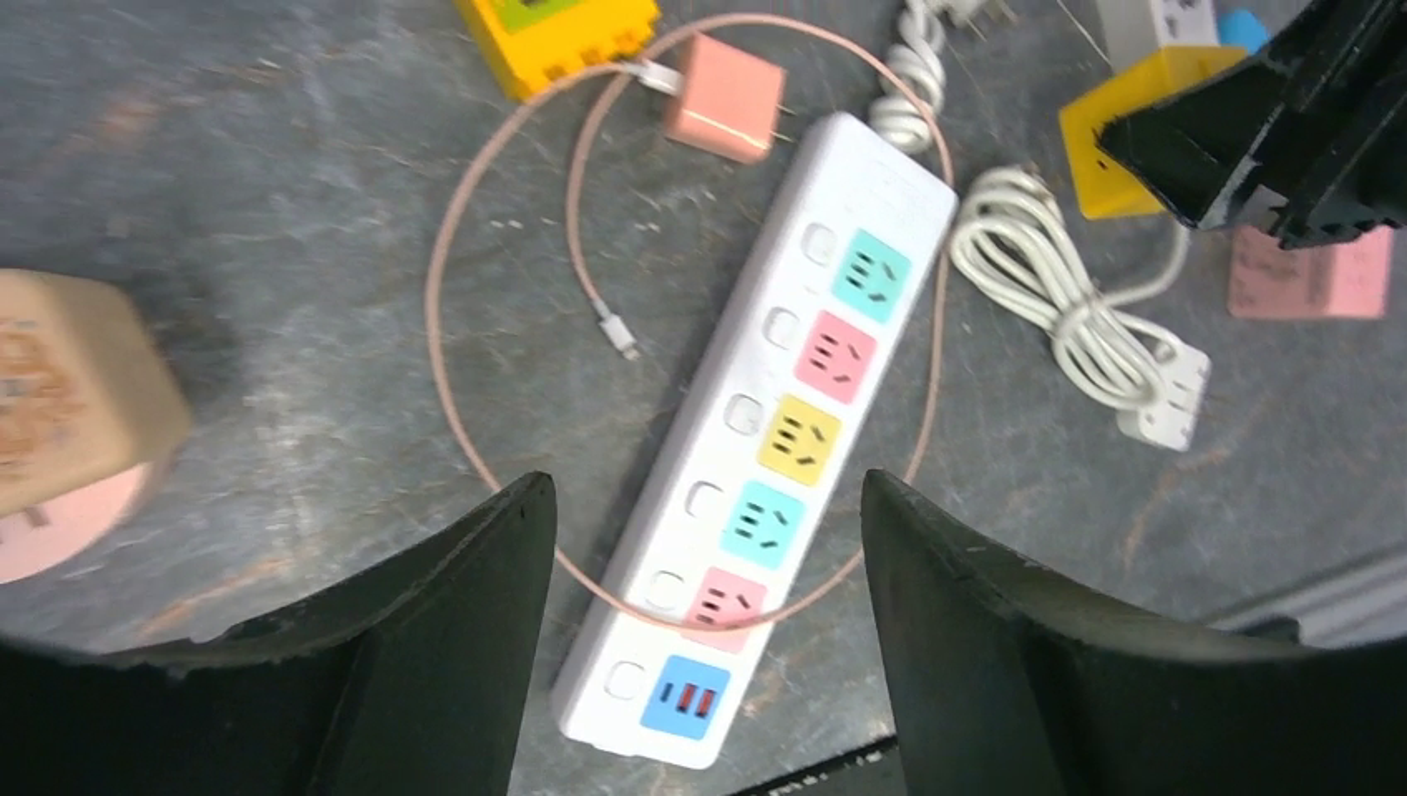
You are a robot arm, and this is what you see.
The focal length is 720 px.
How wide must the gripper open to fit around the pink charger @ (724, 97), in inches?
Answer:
1.7 inches
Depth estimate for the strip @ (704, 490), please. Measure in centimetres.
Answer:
31.1 centimetres
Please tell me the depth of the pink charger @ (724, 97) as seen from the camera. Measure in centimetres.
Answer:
30.2 centimetres
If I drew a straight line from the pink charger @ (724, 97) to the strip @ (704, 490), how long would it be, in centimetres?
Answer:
16.7 centimetres
